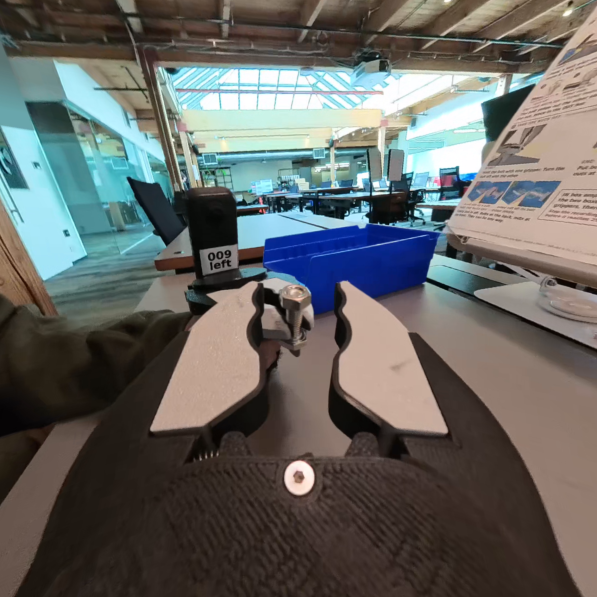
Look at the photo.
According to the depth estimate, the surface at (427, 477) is 0.05 m from the camera.
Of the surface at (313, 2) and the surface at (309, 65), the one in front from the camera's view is the surface at (313, 2).
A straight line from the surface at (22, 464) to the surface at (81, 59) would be 5.79 m long.
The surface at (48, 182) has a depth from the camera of 3.99 m.
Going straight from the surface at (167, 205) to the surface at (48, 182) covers 4.27 m.
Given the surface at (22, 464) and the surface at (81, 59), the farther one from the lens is the surface at (81, 59).
